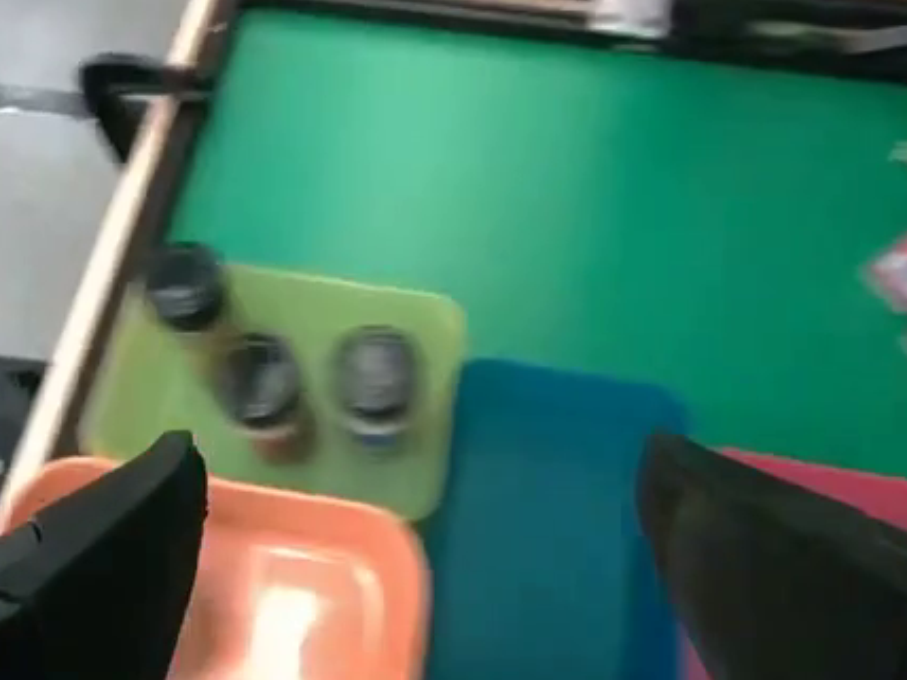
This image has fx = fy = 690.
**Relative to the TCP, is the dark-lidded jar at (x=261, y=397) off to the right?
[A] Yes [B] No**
[B] No

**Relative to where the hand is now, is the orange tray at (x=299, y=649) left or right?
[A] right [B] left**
[B] left

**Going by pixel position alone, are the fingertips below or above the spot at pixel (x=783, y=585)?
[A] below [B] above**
[B] above

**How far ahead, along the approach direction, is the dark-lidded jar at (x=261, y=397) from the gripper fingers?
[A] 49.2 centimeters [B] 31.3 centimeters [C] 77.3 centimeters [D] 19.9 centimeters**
[D] 19.9 centimeters

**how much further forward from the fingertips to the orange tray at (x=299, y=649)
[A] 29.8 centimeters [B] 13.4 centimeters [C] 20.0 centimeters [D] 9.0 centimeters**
[C] 20.0 centimeters

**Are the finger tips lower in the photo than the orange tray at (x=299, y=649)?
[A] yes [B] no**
[B] no

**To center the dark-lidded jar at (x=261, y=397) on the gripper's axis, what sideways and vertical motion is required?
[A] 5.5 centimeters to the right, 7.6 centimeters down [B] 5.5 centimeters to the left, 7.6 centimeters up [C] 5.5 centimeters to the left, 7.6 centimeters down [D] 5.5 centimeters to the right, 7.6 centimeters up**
[C] 5.5 centimeters to the left, 7.6 centimeters down

